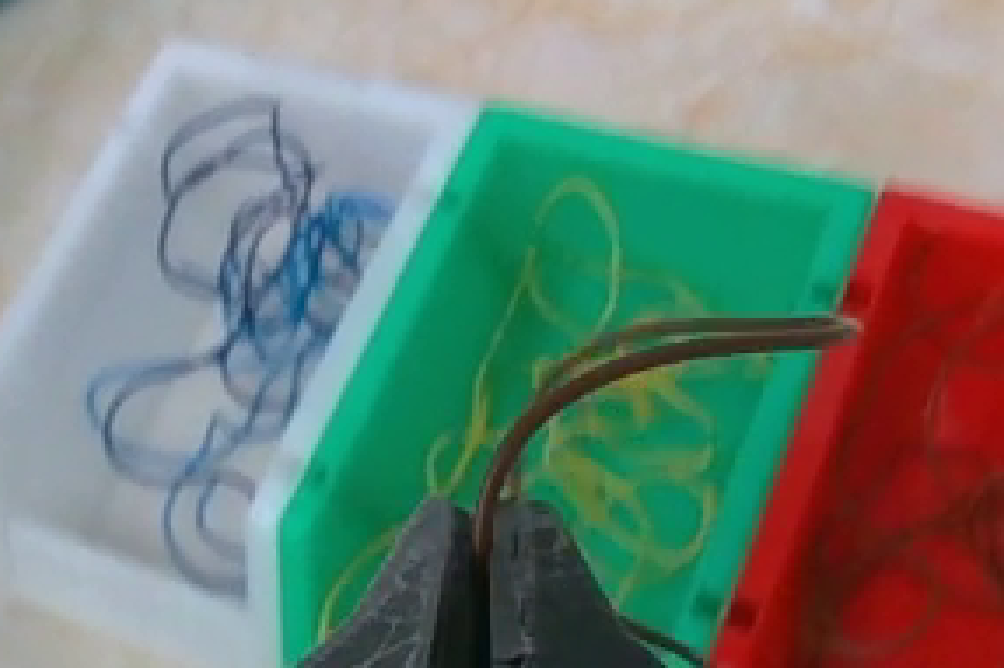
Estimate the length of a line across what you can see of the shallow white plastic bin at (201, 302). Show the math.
True span ~ 18.2 cm
Opposite edges: (88, 619), (284, 65)
Span in the image = sqrt((284 - 88)**2 + (619 - 65)**2) = 588 px
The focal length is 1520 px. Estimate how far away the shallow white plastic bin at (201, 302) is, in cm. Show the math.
Distance from the camera = focal length * true span / span in the image = 1520 * 18.2 / 588 = 47.0 cm
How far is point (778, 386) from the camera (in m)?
0.39
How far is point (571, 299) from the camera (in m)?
0.47
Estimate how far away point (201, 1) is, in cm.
61.8
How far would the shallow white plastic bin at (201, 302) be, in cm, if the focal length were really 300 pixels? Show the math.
Distance from the camera = focal length * true span / span in the image = 300 * 18.2 / 588 = 9.3 cm
